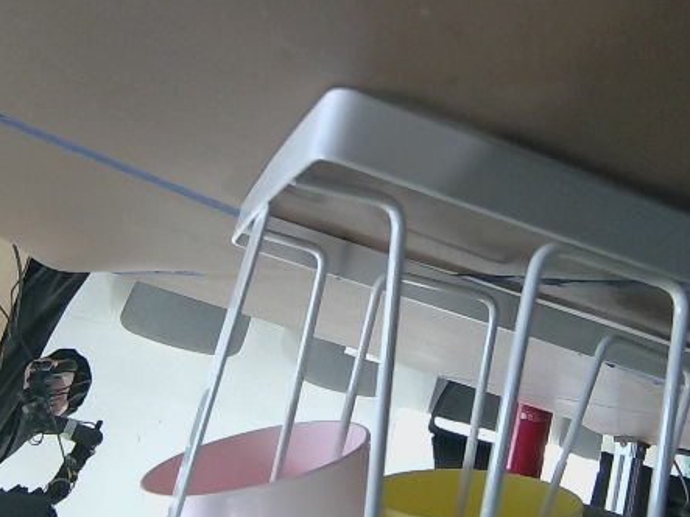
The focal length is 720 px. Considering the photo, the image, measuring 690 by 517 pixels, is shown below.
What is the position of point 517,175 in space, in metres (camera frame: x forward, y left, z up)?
(0.140, -0.033, 0.016)

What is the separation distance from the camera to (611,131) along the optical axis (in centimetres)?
12.5

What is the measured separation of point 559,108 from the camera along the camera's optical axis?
0.397ft

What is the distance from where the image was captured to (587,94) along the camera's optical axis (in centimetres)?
11.4

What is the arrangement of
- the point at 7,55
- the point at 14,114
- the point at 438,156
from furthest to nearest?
the point at 14,114
the point at 7,55
the point at 438,156

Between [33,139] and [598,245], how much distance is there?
0.599 feet

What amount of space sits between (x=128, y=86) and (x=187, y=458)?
91mm

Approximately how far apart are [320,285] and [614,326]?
12.5 centimetres

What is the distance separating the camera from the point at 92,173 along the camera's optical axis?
263 mm

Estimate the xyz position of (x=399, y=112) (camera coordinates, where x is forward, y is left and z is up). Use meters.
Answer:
(0.135, -0.010, 0.027)

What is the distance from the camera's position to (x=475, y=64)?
0.11 m

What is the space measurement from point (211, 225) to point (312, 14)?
198 millimetres

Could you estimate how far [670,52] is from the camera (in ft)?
0.32

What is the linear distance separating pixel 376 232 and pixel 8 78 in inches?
4.71

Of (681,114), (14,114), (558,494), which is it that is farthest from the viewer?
(558,494)

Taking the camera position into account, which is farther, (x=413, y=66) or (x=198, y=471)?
(x=198, y=471)

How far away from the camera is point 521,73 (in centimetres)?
11.3

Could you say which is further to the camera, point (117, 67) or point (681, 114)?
point (117, 67)

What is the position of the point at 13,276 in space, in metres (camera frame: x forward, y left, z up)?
(1.180, 0.539, -0.029)

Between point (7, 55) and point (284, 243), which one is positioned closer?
point (7, 55)

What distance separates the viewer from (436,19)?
104 millimetres

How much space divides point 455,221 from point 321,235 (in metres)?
0.07

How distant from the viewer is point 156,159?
22.3 centimetres
